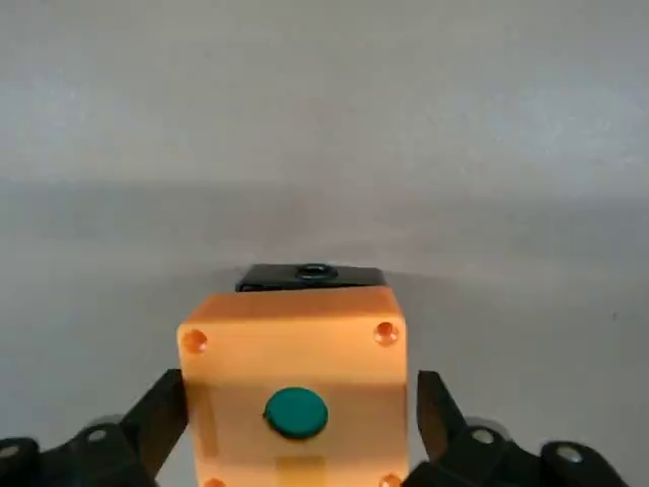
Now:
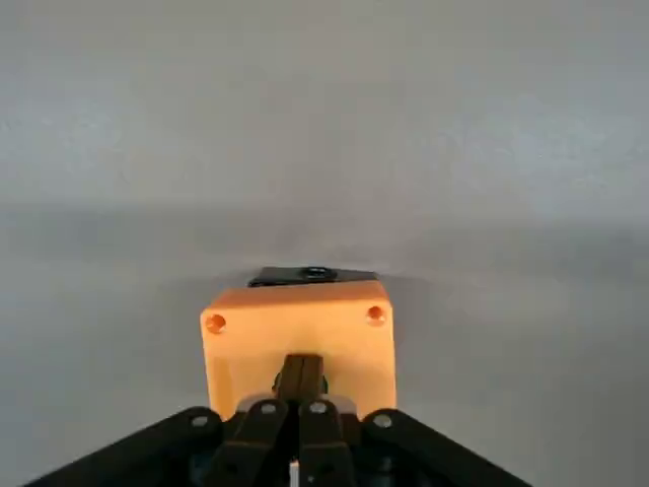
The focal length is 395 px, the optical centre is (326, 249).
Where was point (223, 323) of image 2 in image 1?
[204, 340]
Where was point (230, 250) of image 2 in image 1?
[217, 245]
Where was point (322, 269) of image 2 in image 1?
[322, 266]
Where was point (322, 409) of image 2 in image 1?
on the gripper
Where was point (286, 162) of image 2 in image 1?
[277, 145]
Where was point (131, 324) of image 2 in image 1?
[110, 327]
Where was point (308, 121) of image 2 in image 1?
[302, 97]
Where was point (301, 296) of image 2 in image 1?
[294, 306]
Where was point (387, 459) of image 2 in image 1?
on the gripper
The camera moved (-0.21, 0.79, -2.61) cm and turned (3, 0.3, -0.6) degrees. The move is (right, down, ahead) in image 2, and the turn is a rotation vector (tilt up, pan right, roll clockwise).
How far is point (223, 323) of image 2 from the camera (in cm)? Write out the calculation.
Same point in image 1: (204, 340)
Lens distortion: small
Without the rotation = (204, 340) rotated by (-3, -0.3, 0.6) degrees = (199, 361)
Disparity in y = 361 - 323 = 38 px
Pixels from centre = 361 - 249 = 112 px
Depth = (focal length * move down - pixels from centre * move ahead) / disparity = (395 * 0.79 - 112 * (-2.61)) / 38 = (312.05 - (-292.32)) / 38 = 604.37 / 38 = 15.9 cm
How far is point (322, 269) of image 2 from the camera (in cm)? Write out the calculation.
Same point in image 1: (322, 266)
Lens distortion: small
Without the rotation = (322, 266) rotated by (-3, -0.3, 0.6) degrees = (320, 287)
Disparity in y = 287 - 269 = 18 px
Pixels from centre = 287 - 249 = 38 px
Depth = (focal length * move down - pixels from centre * move ahead) / disparity = (395 * 0.79 - 38 * (-2.61)) / 18 = (312.05 - (-99.18)) / 18 = 411.23 / 18 = 22.8 cm
